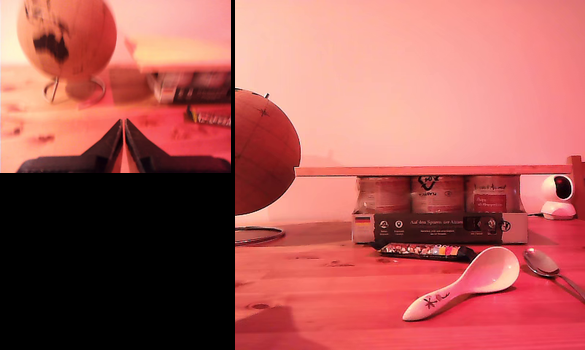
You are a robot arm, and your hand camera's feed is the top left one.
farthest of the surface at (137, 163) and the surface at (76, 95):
surface at (76, 95)
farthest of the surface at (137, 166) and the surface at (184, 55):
surface at (184, 55)
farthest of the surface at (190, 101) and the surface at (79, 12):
surface at (190, 101)
